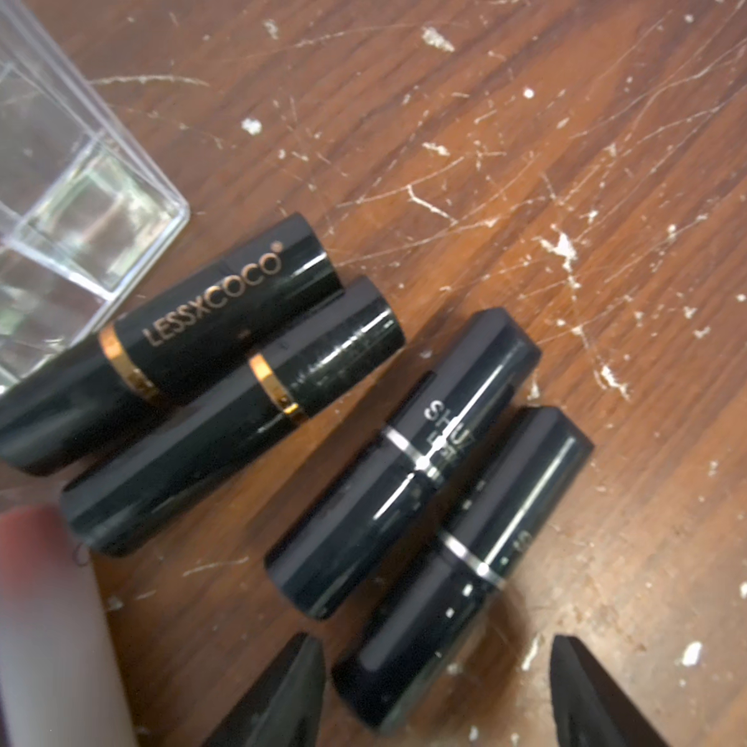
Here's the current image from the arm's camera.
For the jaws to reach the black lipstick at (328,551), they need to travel 2.2 centimeters left, 2.1 centimeters up and 0.5 centimeters forward.
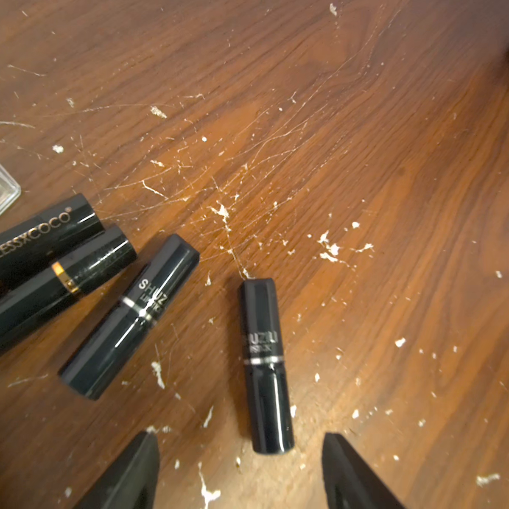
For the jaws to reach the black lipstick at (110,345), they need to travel 5.4 centimeters left, 0.9 centimeters up and 3.4 centimeters forward.
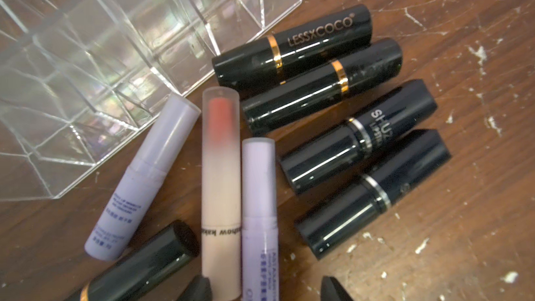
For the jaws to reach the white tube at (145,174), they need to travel 5.7 centimeters left, 3.2 centimeters up and 2.9 centimeters forward.
